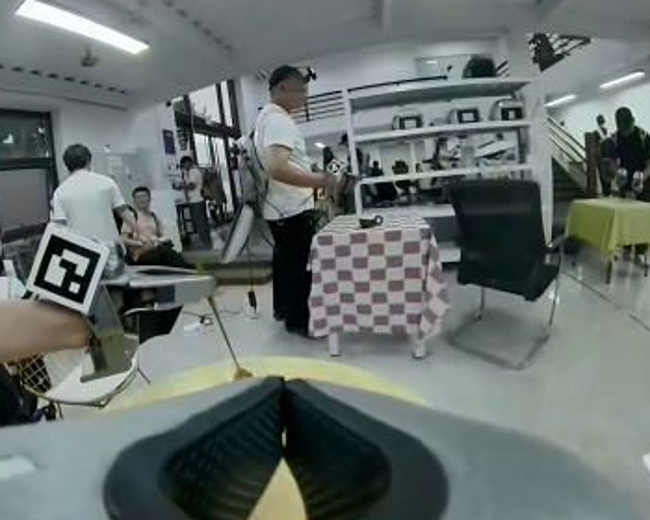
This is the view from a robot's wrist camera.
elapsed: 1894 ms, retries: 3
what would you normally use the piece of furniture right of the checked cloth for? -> It's a chair, so it's for sitting on.
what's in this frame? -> A gripper's view of a busy indoor workspace with several people, cloth-covered tables, an office chair and white shelving.
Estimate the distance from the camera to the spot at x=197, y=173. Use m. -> 4.56 m
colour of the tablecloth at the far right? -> It's yellow-green.
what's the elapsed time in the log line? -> Elapsed time is 1894 ms.
